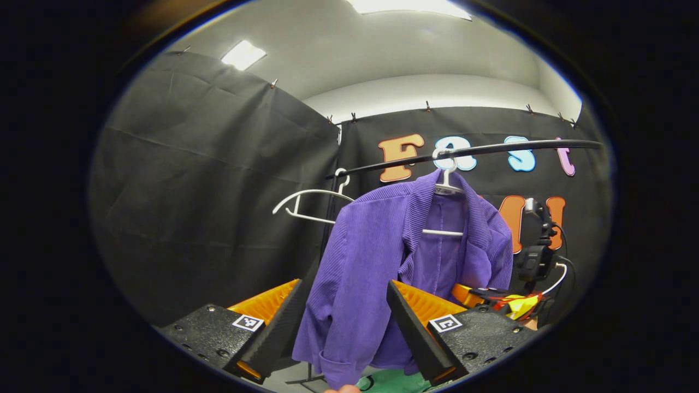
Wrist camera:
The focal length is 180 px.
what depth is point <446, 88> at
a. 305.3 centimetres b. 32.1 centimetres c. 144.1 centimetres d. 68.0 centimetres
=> c.
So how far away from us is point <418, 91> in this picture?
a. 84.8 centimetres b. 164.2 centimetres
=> b.
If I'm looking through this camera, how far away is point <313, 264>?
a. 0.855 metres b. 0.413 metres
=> a.
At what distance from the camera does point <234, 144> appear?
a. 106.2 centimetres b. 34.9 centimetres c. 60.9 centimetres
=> c.
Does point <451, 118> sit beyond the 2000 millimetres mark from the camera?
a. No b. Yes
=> a.
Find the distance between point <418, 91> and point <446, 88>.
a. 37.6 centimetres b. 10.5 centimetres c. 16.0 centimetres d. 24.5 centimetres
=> a.
